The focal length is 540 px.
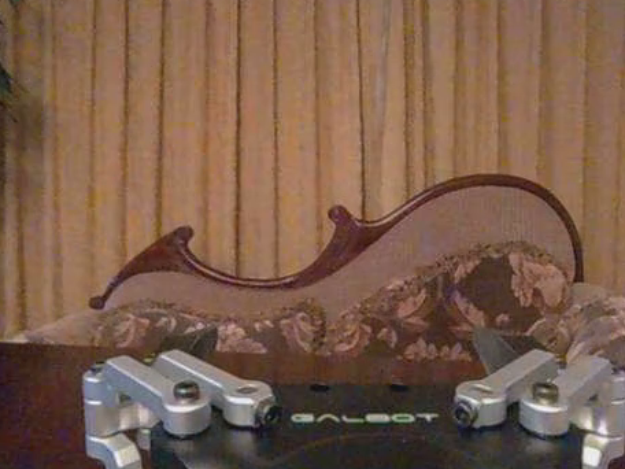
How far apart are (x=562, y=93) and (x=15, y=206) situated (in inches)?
99.46

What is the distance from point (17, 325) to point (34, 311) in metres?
0.101

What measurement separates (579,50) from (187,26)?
1713 mm

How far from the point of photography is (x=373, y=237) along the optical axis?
1.854m

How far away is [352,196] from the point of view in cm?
233.3

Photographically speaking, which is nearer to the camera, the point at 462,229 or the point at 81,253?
the point at 462,229

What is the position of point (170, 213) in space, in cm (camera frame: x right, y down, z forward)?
(-64.9, -9.9, 247.0)

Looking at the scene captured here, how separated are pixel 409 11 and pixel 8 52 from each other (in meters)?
1.863

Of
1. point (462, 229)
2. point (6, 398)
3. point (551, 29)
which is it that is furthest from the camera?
point (551, 29)

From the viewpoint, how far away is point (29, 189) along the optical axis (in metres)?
2.523

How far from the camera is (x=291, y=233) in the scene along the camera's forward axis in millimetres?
2425

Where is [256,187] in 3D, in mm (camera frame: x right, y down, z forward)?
(-247, -214, 2412)

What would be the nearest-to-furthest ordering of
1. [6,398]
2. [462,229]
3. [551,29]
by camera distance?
[6,398]
[462,229]
[551,29]

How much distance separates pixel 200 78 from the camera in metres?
2.393

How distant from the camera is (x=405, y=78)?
2.290 meters

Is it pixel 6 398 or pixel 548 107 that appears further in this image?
pixel 548 107

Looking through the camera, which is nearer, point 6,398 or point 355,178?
point 6,398

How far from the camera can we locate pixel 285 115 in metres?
2.367

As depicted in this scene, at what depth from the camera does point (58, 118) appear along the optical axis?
8.148 feet

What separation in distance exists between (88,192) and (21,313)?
67.2 cm

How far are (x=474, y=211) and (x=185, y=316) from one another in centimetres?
99.1

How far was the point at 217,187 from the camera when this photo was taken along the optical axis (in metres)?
2.430

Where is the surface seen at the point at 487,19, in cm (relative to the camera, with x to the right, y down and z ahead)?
(75.4, -92.6, 225.4)
